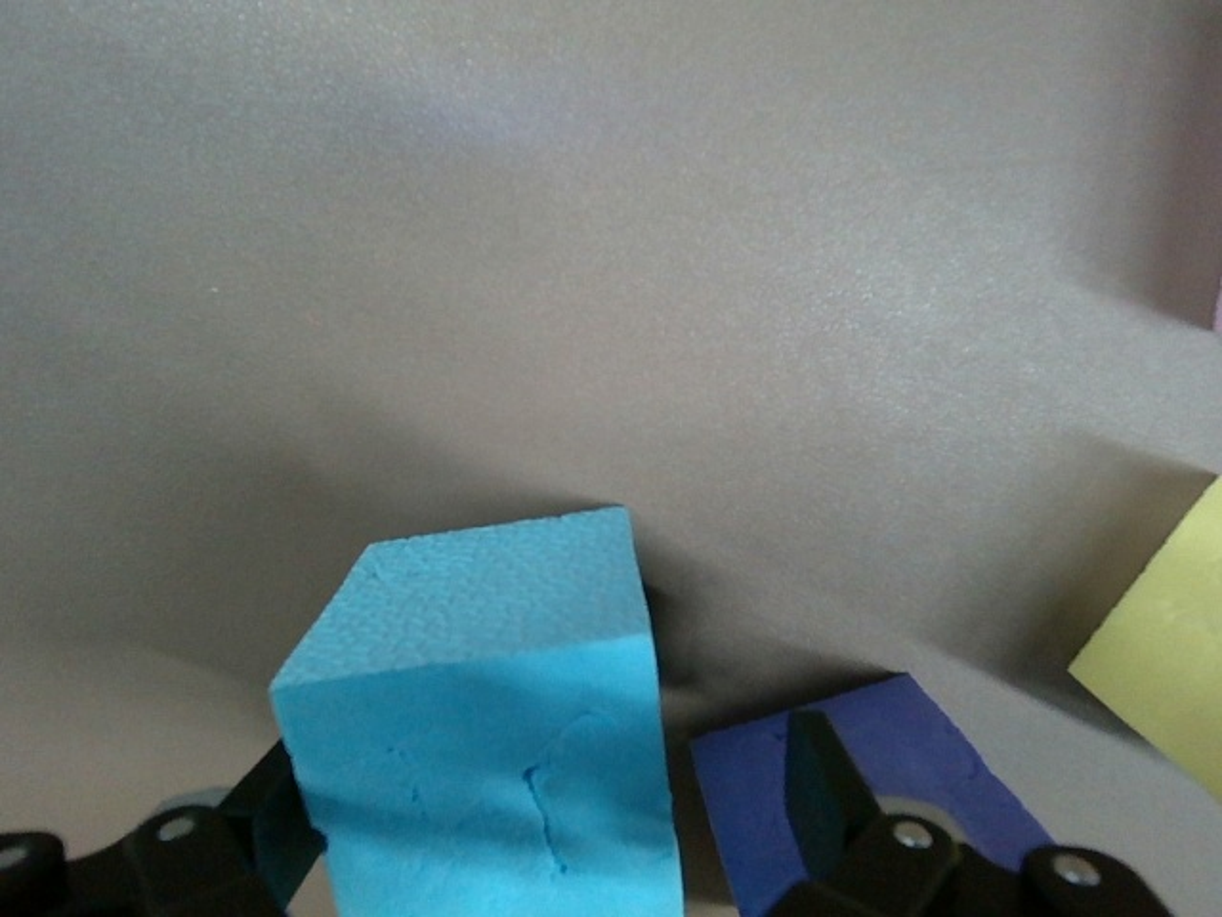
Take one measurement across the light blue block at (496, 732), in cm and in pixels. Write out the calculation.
Real size ≈ 5.7 cm
Opposite edges: (294, 762), (657, 710)
Size in pixels = sqrt((657 - 294)^2 + (762 - 710)^2) = 367 px
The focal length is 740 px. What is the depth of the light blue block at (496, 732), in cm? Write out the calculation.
Depth = focal length * real size / size in pixels = 740 * 5.7 / 367 = 11.5 cm
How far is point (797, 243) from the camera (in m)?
0.15
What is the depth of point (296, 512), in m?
0.16
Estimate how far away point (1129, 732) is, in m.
0.19
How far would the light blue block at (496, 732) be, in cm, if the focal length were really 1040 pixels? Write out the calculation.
Depth = focal length * real size / size in pixels = 1040 * 5.7 / 367 = 16.2 cm
